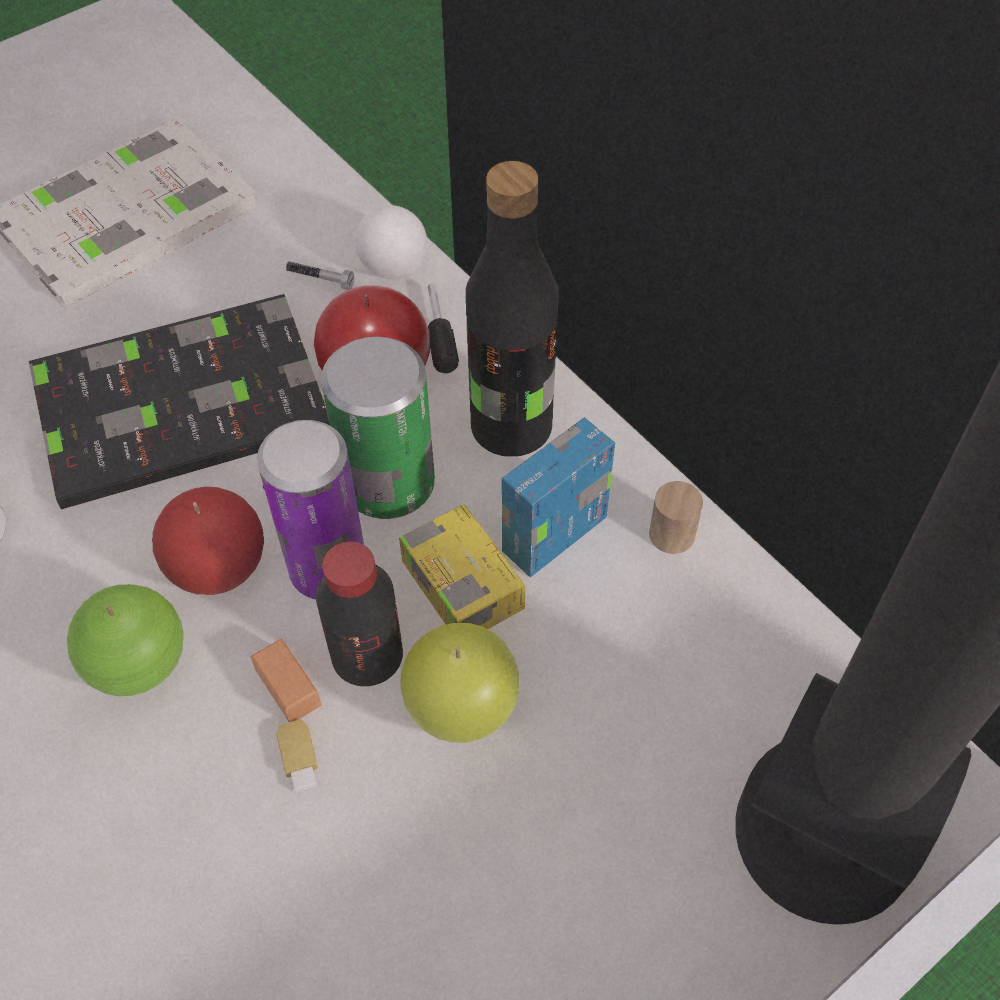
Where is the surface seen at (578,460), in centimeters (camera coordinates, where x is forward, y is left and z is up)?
(77.9, -5.0, 2.5)

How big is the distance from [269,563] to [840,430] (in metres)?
0.71

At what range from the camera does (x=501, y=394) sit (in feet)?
2.73

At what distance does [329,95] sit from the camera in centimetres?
243.1

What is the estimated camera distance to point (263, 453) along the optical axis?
0.72 metres

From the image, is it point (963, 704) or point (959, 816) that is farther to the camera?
point (959, 816)

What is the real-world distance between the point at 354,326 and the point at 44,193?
0.35 metres

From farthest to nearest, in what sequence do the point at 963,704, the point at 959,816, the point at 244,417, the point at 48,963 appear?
the point at 244,417 > the point at 959,816 > the point at 48,963 > the point at 963,704

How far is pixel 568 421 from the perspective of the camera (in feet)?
2.98

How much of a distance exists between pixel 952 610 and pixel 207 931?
469 mm

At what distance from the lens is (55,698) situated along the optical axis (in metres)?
0.78

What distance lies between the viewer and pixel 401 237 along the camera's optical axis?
0.95 meters

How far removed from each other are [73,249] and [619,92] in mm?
615

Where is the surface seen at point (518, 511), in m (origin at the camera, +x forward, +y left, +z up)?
(0.782, -0.012, -0.007)

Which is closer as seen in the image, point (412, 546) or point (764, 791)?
point (764, 791)

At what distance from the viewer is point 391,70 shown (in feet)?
8.12

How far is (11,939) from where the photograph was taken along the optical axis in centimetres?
69.9
